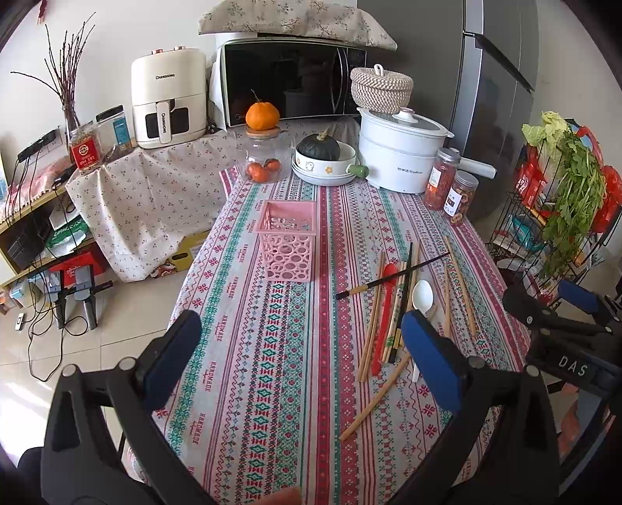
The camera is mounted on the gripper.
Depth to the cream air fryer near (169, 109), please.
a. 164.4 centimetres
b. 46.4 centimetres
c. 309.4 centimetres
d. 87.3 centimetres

b

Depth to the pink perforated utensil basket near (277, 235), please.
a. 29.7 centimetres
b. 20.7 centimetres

a

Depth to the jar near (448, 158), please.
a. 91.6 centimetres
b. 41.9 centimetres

b

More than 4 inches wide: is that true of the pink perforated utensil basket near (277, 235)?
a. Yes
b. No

b

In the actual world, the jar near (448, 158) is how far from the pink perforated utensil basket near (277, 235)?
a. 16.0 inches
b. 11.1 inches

a

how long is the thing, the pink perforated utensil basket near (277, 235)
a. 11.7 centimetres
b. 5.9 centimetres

a

